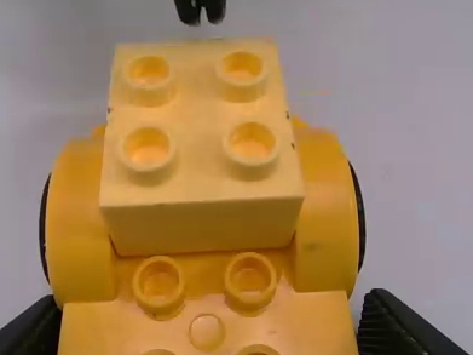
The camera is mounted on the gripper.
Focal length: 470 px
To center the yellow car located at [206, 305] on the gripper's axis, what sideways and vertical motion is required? Shift 0.002 metres left and 0.012 metres up.
